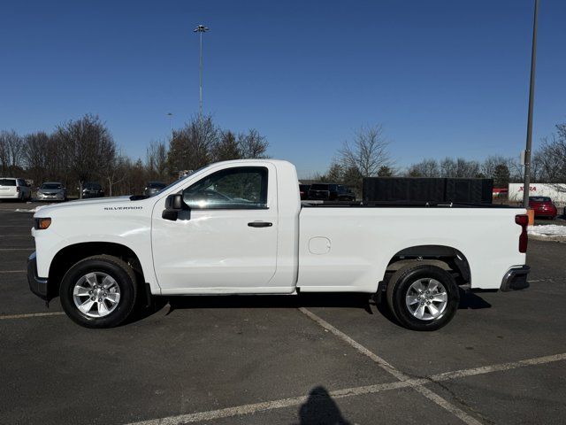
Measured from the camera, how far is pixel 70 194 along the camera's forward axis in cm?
4650

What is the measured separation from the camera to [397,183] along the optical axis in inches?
800

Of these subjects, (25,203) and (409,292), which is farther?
(25,203)

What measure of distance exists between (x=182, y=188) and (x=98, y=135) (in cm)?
3332

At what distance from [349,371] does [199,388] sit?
52.8 inches

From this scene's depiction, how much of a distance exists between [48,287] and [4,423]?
2040 mm

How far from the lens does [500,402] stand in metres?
3.51

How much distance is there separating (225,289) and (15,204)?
29.9 meters

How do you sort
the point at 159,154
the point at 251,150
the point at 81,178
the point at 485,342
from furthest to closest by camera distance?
the point at 159,154, the point at 81,178, the point at 251,150, the point at 485,342

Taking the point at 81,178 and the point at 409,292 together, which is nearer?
the point at 409,292

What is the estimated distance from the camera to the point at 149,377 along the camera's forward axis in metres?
3.88

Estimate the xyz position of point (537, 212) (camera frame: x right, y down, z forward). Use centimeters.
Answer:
(1503, 3, 2631)

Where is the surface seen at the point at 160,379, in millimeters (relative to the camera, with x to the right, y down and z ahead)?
(-1061, 1444, 3854)

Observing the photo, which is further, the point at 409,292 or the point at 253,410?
the point at 409,292

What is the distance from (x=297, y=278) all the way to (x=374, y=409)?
1906 mm

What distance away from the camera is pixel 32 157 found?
2219 inches

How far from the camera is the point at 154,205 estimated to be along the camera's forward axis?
4.88 m

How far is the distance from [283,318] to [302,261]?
37.8 inches

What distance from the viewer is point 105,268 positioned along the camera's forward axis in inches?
193

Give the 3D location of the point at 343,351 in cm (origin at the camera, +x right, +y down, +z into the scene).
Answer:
(61, 140, 449)

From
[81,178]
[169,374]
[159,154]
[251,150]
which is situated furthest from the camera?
[159,154]

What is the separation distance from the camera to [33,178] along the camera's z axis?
2112 inches

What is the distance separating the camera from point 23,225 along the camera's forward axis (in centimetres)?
1620
